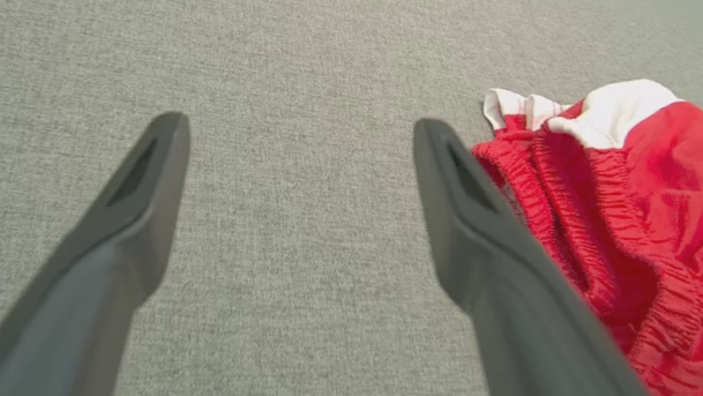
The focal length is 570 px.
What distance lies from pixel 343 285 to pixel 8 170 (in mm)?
119

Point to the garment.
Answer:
(688, 262)

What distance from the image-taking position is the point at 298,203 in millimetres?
215

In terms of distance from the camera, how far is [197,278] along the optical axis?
185 millimetres

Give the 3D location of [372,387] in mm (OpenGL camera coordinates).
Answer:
(6, -60, -196)

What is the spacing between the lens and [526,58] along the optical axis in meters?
0.344

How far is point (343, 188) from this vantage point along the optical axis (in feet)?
0.752

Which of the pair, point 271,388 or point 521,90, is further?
point 521,90

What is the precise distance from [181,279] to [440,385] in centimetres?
9.5

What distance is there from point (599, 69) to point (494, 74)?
0.316 feet

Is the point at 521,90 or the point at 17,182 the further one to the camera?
the point at 521,90

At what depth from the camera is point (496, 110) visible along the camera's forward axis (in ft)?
0.976

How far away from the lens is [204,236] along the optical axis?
0.193 metres

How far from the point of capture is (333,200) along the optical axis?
22.4cm

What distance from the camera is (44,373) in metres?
0.063

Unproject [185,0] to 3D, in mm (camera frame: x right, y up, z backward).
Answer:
(-77, 91, -247)

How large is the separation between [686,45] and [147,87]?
427 millimetres

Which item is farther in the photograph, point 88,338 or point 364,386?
point 364,386
